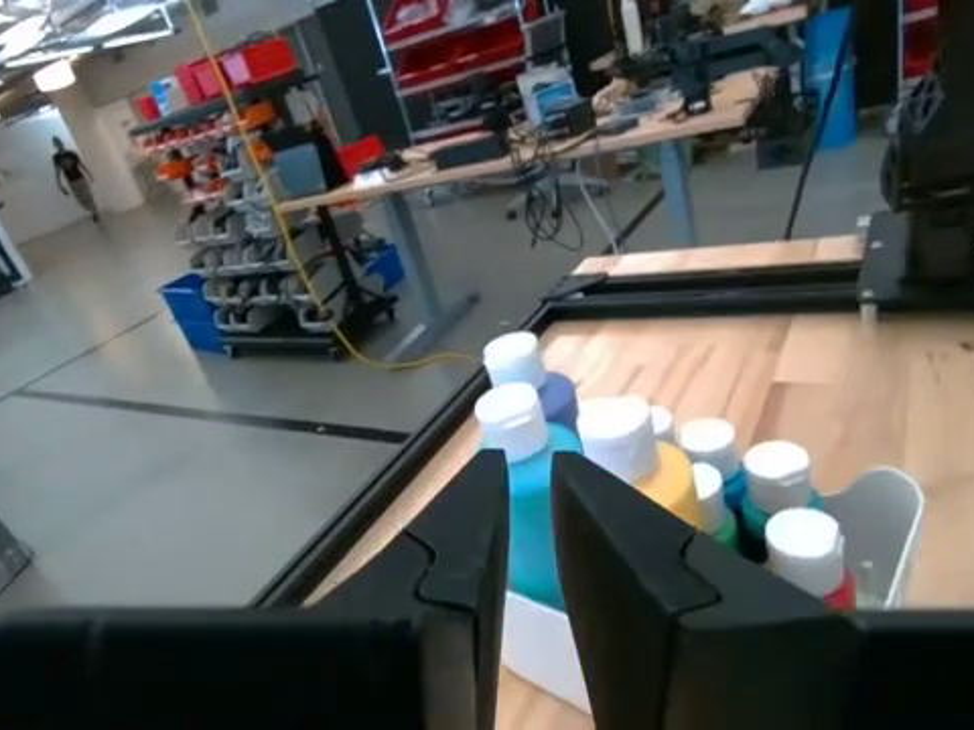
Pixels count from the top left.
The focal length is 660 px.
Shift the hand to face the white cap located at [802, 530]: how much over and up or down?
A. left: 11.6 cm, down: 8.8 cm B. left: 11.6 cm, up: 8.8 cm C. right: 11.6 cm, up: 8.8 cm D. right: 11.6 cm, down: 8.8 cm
D
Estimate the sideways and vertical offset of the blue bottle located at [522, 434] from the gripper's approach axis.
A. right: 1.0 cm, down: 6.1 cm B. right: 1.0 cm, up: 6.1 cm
A
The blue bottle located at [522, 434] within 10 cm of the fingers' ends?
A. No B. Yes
A
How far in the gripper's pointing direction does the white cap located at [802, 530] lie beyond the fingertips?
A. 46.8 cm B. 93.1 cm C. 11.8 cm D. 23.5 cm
C
